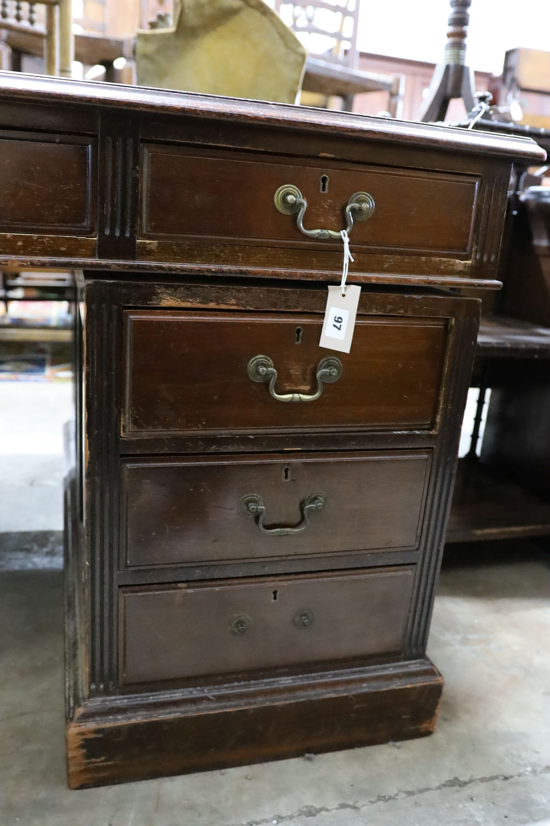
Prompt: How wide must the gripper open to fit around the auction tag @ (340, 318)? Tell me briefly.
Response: 1.3 inches

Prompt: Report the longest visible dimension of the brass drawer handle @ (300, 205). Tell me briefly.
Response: 4.0 inches or so.

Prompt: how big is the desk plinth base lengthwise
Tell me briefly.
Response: About 17.7 inches.

